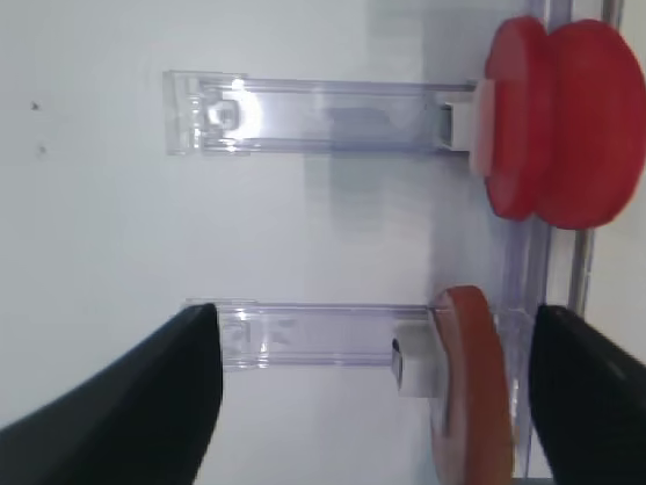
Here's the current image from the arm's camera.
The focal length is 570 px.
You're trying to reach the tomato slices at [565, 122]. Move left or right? Right
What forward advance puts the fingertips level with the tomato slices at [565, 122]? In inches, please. About 4.0 inches
